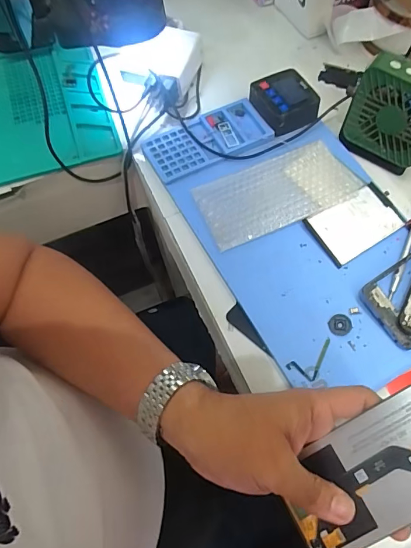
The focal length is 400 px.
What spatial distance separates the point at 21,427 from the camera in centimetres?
31.7

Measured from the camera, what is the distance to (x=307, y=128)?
479 mm

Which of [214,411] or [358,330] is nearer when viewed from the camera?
[214,411]

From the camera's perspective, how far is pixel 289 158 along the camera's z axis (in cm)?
45.5

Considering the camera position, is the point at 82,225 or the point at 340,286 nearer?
the point at 340,286

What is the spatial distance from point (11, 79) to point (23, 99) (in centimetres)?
4.2

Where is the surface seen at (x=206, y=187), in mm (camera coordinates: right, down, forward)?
(6, -98, 454)

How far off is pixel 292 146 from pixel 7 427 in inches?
15.58

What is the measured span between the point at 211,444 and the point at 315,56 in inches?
21.13

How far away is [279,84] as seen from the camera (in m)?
0.48

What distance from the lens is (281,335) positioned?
383mm

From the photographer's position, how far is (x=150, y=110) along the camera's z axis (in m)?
0.52

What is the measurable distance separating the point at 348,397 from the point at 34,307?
0.881ft

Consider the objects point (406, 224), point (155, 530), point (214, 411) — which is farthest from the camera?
point (406, 224)

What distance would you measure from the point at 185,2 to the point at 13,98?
30.2 centimetres

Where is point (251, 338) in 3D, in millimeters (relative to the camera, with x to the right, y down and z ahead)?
(49, 64, 388)

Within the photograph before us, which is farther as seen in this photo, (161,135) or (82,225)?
(82,225)

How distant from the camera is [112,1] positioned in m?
0.44

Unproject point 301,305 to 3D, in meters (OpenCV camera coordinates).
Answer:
(0.100, 0.032, 0.393)

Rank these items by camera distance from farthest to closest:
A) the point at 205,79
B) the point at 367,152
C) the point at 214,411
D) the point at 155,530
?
1. the point at 205,79
2. the point at 367,152
3. the point at 155,530
4. the point at 214,411

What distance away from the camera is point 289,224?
1.394 ft

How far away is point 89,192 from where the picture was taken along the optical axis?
53.2 centimetres

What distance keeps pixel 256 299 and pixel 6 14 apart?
0.37 metres
